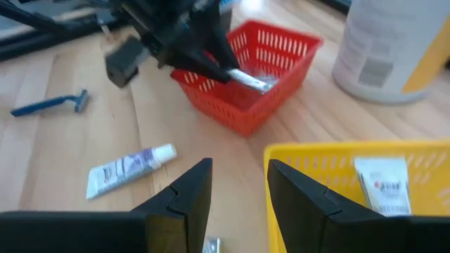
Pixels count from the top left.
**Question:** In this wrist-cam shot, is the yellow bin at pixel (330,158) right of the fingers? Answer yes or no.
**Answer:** yes

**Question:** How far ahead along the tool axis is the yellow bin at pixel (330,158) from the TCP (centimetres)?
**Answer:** 6.3cm

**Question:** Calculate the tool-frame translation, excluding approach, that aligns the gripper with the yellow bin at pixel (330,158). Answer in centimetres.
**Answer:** 7.4cm to the right, 3.0cm down

